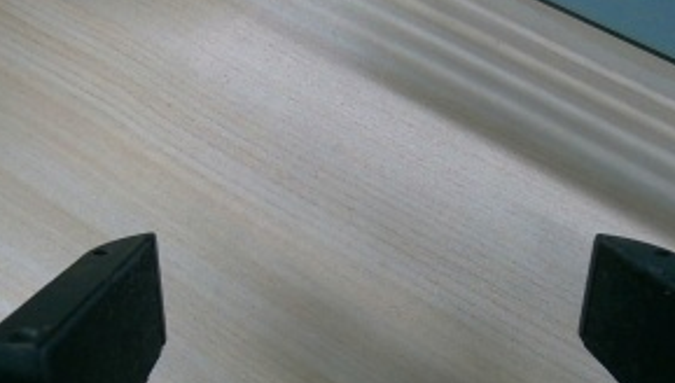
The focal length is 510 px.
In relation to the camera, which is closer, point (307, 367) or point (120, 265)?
point (120, 265)

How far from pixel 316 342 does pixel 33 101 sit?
11.2cm

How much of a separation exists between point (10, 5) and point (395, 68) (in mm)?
126

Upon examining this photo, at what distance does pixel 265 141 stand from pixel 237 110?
0.01 m

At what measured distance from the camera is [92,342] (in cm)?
6.7

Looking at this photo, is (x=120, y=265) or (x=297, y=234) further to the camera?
(x=297, y=234)

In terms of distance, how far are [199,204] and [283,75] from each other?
45mm

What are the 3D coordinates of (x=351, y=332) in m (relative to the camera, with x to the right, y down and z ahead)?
(0.004, 0.036, 0.126)

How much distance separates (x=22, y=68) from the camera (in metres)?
0.16

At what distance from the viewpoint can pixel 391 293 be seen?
12.9cm

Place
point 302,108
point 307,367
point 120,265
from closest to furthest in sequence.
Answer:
point 120,265 < point 307,367 < point 302,108

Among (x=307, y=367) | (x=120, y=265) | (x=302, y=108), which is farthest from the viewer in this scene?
(x=302, y=108)

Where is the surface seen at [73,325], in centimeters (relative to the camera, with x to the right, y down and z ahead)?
(-3.3, 1.7, 6.2)

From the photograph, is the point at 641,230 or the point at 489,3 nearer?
the point at 641,230

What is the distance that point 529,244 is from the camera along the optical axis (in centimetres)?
13.1

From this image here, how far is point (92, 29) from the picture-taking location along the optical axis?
0.16 meters

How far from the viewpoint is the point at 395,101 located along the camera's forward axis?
0.15 meters

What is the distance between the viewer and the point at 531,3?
153 mm

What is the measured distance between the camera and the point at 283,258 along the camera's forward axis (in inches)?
5.25

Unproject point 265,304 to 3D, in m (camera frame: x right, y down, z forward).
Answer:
(-0.019, 0.029, 0.130)

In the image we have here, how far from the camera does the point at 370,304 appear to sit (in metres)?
0.13

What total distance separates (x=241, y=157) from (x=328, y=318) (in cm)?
5.1

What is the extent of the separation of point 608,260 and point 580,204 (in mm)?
50
